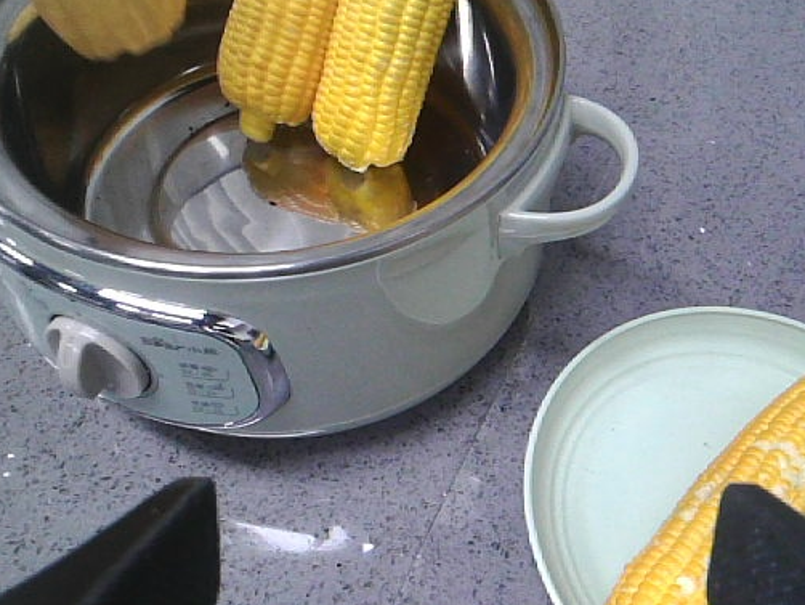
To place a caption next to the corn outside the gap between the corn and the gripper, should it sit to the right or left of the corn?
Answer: left
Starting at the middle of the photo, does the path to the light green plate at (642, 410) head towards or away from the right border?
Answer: towards
